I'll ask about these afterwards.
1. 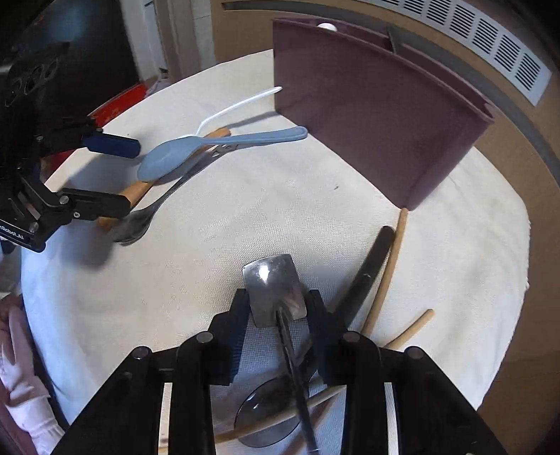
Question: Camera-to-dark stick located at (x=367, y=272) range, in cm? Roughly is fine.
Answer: 12

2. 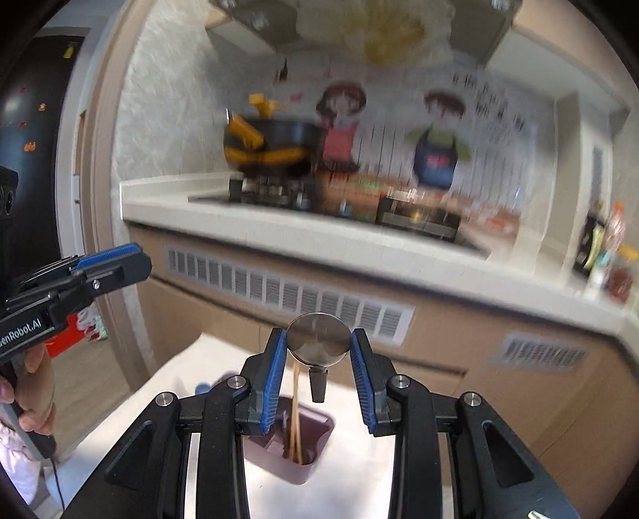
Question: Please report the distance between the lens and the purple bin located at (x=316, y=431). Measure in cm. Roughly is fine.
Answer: 30

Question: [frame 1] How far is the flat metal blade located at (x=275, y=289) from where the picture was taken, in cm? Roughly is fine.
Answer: 11

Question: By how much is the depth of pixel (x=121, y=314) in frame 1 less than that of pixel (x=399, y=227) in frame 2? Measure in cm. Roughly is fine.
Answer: 39

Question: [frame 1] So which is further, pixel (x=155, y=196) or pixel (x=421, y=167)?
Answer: pixel (x=155, y=196)

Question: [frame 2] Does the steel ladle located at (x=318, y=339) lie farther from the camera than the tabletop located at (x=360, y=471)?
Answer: No.

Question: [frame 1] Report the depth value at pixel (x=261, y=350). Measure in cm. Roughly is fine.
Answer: 10

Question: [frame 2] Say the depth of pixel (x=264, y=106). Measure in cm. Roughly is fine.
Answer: 52

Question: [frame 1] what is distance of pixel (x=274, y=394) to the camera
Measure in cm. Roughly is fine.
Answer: 9

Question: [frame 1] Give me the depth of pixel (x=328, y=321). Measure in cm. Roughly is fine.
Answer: 9

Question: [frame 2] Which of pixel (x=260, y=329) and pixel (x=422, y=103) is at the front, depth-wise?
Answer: pixel (x=260, y=329)

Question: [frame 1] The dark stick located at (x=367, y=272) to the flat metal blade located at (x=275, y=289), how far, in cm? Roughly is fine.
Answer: 6

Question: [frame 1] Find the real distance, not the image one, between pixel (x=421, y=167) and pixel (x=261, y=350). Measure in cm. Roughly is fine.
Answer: 14

